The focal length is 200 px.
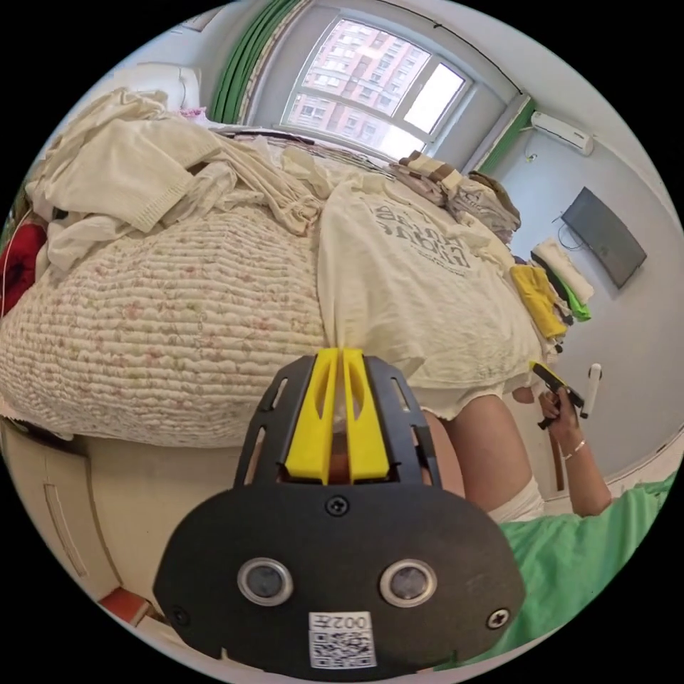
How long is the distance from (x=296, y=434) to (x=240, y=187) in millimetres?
318

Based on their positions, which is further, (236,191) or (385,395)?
(236,191)

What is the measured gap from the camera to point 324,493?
0.160 ft

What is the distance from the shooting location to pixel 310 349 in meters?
0.18

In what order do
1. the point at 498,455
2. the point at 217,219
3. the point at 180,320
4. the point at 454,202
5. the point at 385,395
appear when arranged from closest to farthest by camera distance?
1. the point at 385,395
2. the point at 180,320
3. the point at 217,219
4. the point at 498,455
5. the point at 454,202

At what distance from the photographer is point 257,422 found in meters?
0.07

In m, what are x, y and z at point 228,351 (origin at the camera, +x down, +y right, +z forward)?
(0.002, -0.098, 0.151)

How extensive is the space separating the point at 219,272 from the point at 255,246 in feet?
0.20

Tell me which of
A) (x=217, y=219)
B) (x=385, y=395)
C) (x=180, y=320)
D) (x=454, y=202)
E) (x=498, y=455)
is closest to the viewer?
(x=385, y=395)

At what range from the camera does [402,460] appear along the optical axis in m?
0.06

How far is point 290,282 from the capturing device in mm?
192

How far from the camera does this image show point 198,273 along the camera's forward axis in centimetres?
15.0

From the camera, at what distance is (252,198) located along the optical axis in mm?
209

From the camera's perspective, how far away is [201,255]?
0.515 ft

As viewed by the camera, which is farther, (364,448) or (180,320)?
(180,320)

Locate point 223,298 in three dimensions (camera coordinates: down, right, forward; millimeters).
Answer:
(-45, -109, 156)

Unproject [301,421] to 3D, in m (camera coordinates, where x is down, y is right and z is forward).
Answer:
(0.029, -0.018, 0.077)

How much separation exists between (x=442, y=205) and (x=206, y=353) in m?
1.34

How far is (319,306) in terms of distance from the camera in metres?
0.20

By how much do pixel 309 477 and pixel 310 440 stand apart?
0.046 ft

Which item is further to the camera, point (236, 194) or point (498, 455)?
point (498, 455)

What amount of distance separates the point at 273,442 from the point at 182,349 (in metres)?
0.13

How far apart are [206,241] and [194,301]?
0.08m
